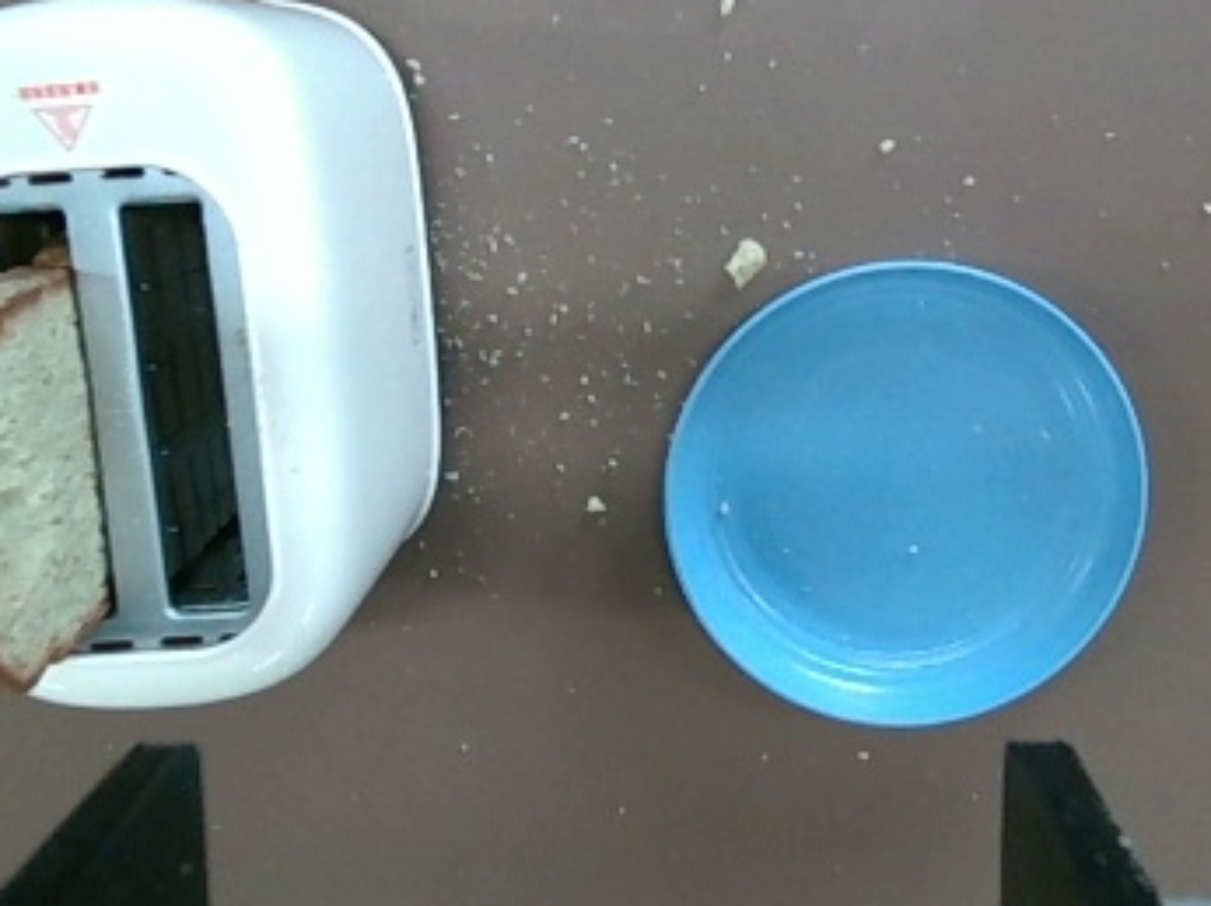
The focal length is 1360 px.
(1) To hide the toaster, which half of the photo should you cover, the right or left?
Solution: Left.
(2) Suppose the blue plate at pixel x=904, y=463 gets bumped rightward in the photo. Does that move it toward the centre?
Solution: No.
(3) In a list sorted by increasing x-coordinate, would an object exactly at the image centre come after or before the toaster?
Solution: After.
